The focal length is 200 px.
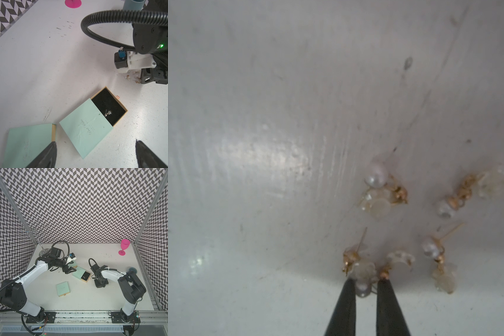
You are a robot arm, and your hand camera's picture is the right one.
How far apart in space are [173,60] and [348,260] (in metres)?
0.085

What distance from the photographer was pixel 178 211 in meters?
0.078

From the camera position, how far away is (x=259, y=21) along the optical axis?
2.01 inches

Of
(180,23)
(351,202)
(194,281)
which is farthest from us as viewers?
(194,281)

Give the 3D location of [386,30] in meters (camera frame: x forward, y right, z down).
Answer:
(0.050, 0.013, -0.033)

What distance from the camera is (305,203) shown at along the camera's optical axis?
2.90 inches

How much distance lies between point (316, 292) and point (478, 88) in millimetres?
102

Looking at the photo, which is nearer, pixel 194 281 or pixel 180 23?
pixel 180 23

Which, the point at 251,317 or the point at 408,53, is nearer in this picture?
the point at 408,53

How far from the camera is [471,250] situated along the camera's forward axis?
0.080 m

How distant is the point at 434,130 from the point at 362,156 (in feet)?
0.077

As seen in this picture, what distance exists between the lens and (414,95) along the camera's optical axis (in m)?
0.056

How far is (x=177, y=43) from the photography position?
0.054 meters

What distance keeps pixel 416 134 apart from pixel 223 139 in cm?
6.0

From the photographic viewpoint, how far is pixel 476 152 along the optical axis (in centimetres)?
6.2

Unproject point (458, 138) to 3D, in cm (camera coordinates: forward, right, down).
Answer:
(6.0, 3.9, -0.9)

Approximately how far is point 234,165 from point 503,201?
96 mm

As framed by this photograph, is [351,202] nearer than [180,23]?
No

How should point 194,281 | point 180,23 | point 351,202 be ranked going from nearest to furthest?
point 180,23, point 351,202, point 194,281

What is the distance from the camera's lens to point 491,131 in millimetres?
59

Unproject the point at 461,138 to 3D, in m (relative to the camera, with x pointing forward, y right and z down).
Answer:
(0.060, 0.040, -0.009)

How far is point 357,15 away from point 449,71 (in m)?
0.028

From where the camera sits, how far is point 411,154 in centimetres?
6.3
